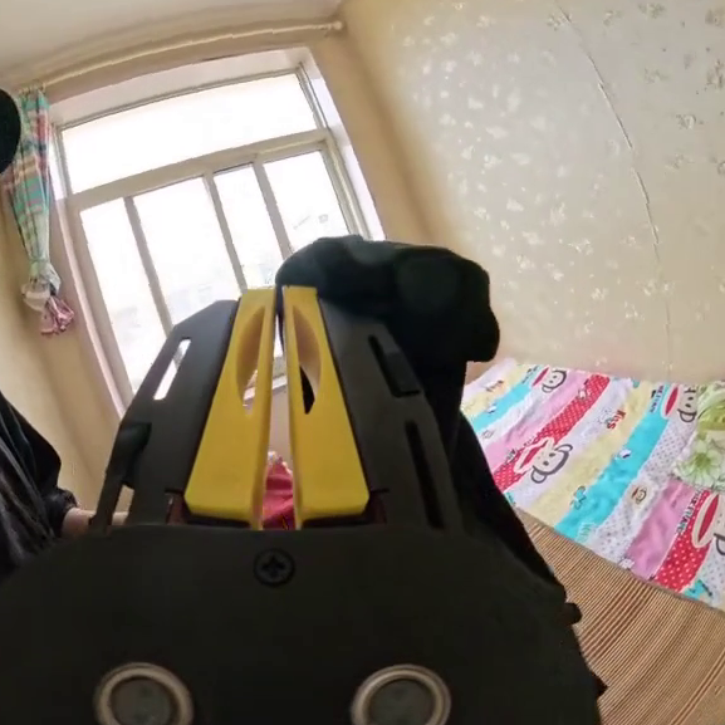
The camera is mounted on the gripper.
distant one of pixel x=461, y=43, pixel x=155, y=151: pixel x=155, y=151
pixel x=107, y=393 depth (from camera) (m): 1.4
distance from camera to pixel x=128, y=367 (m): 1.6
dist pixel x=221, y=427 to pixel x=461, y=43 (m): 1.7
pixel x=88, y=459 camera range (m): 1.4
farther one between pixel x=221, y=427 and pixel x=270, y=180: pixel x=270, y=180
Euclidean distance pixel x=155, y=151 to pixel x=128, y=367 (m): 1.2
